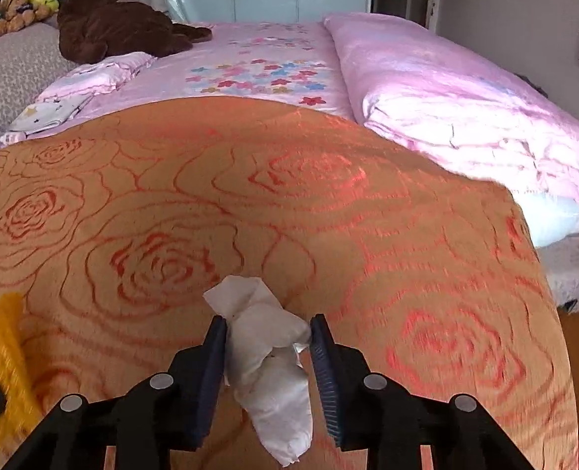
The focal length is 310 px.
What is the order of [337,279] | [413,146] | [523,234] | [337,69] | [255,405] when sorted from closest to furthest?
[255,405] → [337,279] → [523,234] → [413,146] → [337,69]

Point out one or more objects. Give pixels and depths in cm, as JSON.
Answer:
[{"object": "blanket", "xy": [421, 272], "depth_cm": 15.8}, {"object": "crumpled white tissue", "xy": [272, 371], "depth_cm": 9.8}]

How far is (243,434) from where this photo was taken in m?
0.099

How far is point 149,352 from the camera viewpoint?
4.70 inches

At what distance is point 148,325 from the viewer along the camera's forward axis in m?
0.129

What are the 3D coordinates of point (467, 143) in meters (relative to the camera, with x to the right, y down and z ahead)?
(0.333, -0.173, 0.481)

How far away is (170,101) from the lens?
34.3cm

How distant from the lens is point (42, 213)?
179mm

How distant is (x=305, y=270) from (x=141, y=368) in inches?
3.69

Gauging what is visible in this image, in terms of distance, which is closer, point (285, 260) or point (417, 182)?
point (285, 260)

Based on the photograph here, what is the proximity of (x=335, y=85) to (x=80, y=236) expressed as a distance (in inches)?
28.64

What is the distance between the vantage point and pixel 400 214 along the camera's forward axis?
190mm

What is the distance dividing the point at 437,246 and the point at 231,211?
0.129 m

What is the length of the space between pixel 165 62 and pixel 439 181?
1179 millimetres

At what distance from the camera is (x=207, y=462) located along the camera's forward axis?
0.294ft

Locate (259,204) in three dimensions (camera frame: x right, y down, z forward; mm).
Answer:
(-19, -19, 189)

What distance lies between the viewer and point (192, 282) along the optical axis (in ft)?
0.482

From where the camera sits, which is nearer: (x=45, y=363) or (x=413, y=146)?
(x=45, y=363)
